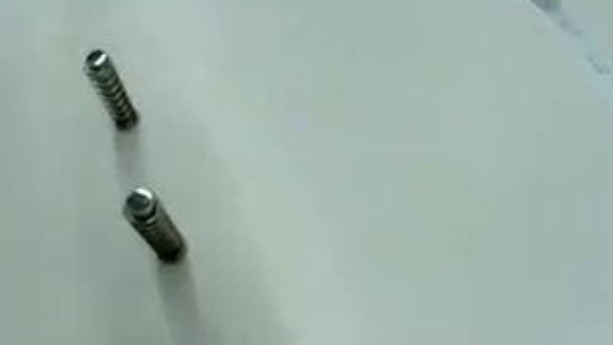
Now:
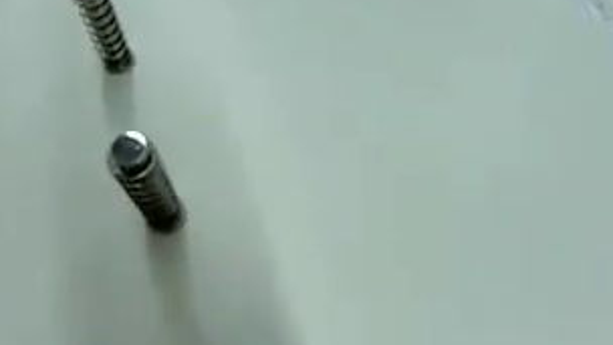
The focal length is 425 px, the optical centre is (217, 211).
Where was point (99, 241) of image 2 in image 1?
[119, 274]
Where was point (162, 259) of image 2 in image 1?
[171, 285]
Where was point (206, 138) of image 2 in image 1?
[205, 183]
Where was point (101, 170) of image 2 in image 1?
[117, 216]
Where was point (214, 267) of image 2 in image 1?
[216, 291]
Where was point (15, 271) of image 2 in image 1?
[48, 302]
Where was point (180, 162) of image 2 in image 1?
[182, 203]
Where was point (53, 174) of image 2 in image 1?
[77, 219]
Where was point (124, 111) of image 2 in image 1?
[132, 163]
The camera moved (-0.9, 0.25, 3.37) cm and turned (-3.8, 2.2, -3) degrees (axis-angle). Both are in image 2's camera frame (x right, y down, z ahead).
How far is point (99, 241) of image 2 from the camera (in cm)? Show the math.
Match in image 1: (119, 274)
Lens distortion: small
Corrected for the turn = (119, 274) rotated by (3.8, -2.2, 3) degrees = (100, 240)
Parallax in x = 100 - 99 = 1 px, too small to triangulate
Depth ≈ 17.4 cm
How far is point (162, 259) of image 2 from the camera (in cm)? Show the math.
Match in image 1: (171, 285)
Lens distortion: small
Corrected for the turn = (171, 285) rotated by (3.8, -2.2, 3) degrees = (152, 254)
Parallax in x = 152 - 162 = -10 px
Pixels from centre = 152 - 217 = -65 px
Depth = (focal length · move right - pixels from centre · move ahead) / parallax = (425 · (-0.9) - (-65) · 3.37) / (-10) = (-382.5 - (-219.05)) / (-10) = -163.45 / (-10) = 16.3 cm
